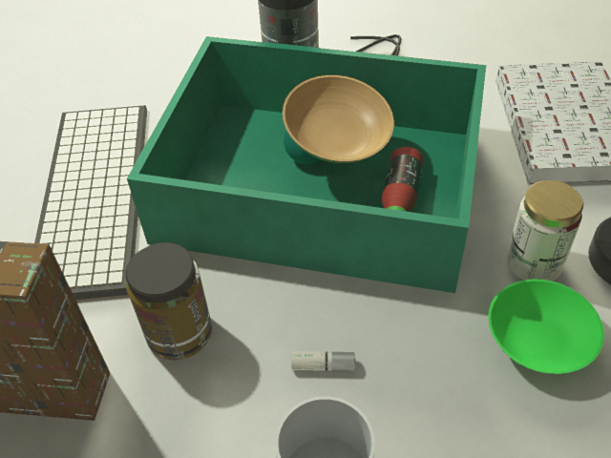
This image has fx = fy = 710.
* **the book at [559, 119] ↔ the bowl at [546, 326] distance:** 34.4 cm.
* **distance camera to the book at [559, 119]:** 102.1 cm.
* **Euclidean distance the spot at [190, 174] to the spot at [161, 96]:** 19.4 cm.
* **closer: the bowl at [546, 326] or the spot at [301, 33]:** The bowl at [546, 326].
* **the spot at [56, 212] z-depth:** 95.7 cm.
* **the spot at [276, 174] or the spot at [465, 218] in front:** The spot at [465, 218].
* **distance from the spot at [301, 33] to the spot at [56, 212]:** 42.9 cm.
